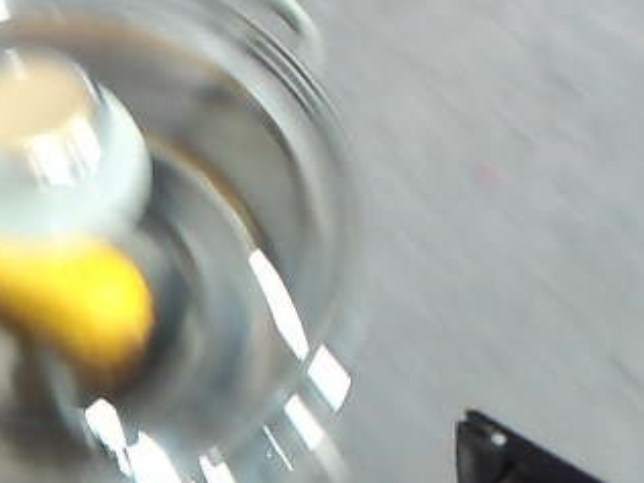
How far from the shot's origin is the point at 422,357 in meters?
0.481

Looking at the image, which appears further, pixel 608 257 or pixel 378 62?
pixel 378 62

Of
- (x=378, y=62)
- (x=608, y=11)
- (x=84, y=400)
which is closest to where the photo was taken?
(x=84, y=400)

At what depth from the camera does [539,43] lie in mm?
599

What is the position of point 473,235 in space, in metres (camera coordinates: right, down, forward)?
(0.083, -0.003, 0.523)

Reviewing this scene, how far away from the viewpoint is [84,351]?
1.258ft

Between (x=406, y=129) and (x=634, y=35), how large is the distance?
6.80 inches

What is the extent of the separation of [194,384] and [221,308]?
0.039 m

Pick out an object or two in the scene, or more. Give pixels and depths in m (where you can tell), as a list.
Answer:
- corn (27, 270)
- lid (241, 178): 0.422 m

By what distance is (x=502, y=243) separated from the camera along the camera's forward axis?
1.717ft

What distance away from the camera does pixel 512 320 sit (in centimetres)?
50.2

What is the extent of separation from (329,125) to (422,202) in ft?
0.534

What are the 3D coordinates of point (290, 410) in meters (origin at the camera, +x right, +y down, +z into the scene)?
(-0.011, 0.059, 0.321)

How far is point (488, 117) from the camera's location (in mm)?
565

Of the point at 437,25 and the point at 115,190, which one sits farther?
the point at 437,25

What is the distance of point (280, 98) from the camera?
1.267 feet

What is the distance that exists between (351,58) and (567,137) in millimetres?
135

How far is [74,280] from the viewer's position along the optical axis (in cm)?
36.3
